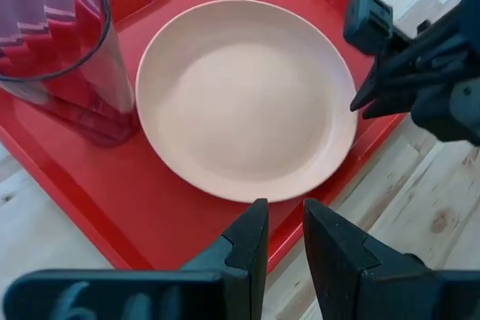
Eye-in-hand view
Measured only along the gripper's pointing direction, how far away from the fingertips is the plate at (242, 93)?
around 26 centimeters
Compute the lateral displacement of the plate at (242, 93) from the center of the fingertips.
4 centimeters to the left
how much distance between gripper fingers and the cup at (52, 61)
around 23 centimeters
